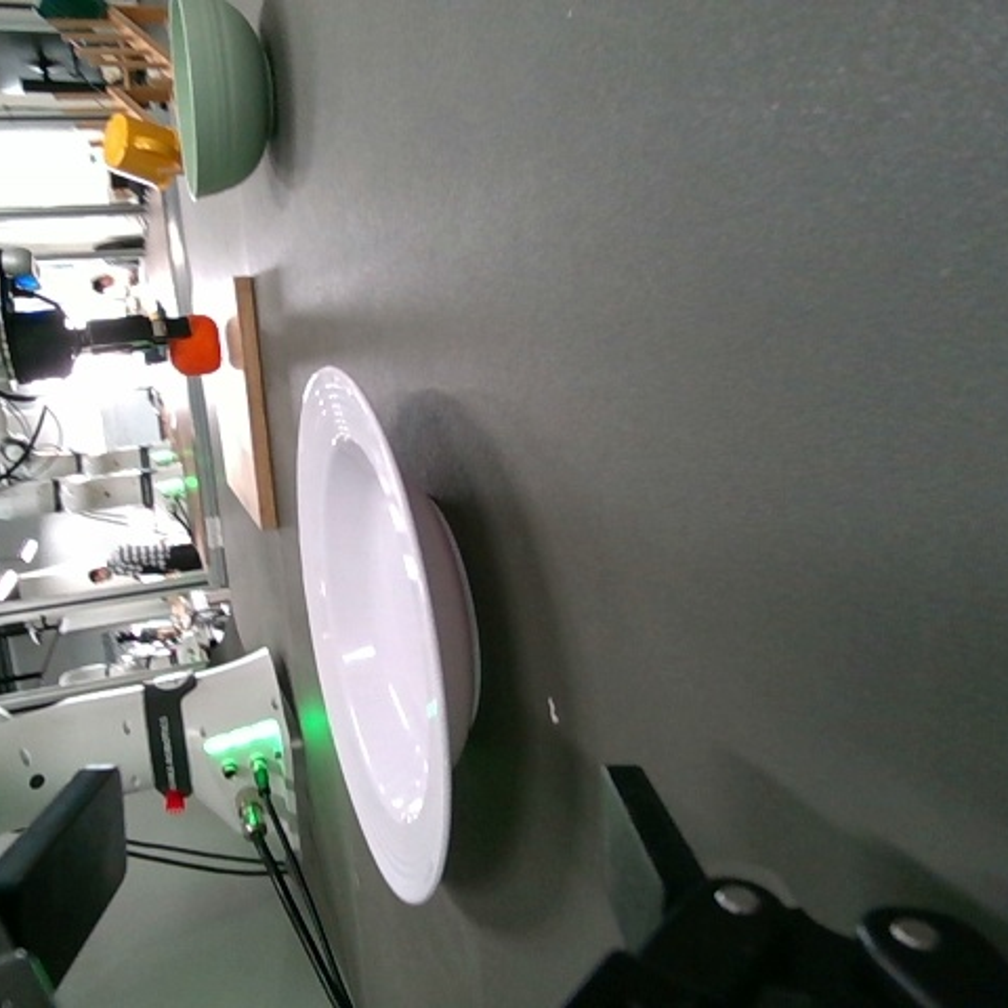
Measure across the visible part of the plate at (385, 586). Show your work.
Actual size ≈ 17.3 cm
Edge pixels: (349, 379), (438, 883)
Apparent size = √((438 - 349)² + (883 - 379)²) = 512 px
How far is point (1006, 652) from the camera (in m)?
0.110
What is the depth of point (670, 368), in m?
0.172
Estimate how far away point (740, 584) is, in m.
0.160
